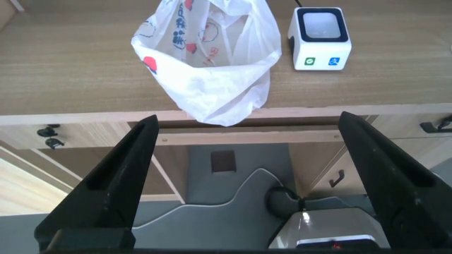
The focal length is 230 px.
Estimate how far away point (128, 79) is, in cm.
44.9
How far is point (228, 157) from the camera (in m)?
1.129
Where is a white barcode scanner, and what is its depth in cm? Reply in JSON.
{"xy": [320, 39], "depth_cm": 41.9}
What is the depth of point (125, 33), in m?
0.529
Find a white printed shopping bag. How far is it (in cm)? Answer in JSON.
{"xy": [208, 60], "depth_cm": 47.2}
